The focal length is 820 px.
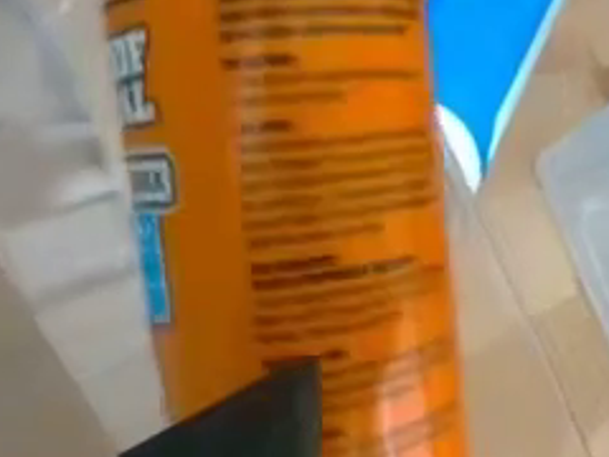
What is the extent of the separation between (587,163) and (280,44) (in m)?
0.241

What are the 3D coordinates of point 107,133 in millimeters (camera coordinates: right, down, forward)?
(-47, -23, 215)

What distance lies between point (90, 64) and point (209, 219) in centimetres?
12.2

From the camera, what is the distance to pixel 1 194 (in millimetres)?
191

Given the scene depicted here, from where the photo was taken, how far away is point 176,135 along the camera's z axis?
0.366ft

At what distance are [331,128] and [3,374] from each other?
0.101 meters

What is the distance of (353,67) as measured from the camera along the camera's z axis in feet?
0.359

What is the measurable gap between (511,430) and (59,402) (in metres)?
0.150

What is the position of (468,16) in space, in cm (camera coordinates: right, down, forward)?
(5.6, -7.2, 27.6)

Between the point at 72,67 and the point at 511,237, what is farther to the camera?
the point at 511,237

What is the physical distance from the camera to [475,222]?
298 millimetres

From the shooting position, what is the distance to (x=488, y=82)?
0.259 metres

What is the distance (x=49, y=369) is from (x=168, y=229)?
0.267 ft

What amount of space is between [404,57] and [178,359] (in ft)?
0.171

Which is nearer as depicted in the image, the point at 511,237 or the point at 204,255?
the point at 204,255

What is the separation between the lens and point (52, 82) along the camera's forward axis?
0.688ft

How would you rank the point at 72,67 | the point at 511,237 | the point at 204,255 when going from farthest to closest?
the point at 511,237 → the point at 72,67 → the point at 204,255

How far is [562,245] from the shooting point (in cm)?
33.1

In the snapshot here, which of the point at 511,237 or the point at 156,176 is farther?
the point at 511,237

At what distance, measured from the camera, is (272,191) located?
0.108 metres

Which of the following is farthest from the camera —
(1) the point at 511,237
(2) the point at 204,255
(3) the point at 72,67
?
(1) the point at 511,237

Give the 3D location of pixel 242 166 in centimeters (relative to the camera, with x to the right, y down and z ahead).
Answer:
(-0.7, -0.8, 10.9)

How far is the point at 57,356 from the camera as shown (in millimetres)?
184
